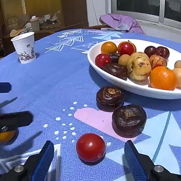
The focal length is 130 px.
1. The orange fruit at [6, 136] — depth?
roughly 14.7 centimeters
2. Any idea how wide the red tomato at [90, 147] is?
roughly 3.0 centimeters
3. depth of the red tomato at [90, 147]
roughly 12.3 centimeters
